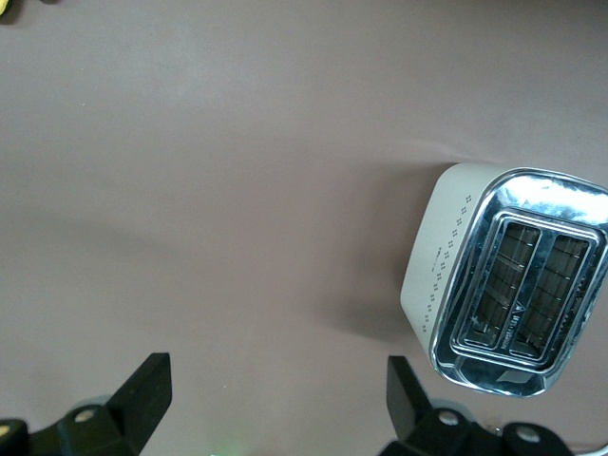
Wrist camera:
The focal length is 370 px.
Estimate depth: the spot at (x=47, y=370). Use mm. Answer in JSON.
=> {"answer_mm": 619}
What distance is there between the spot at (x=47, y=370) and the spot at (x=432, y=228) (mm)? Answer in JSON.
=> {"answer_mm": 667}
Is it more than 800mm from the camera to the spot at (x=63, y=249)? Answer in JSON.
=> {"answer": false}
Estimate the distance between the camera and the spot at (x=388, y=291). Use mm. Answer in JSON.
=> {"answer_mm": 572}
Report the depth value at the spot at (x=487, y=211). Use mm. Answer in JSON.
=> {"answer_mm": 364}
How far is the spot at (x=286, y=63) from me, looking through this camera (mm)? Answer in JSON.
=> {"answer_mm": 509}
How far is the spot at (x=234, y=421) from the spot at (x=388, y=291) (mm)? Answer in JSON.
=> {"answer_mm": 348}
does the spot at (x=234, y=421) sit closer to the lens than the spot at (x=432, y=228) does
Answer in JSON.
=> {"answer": false}
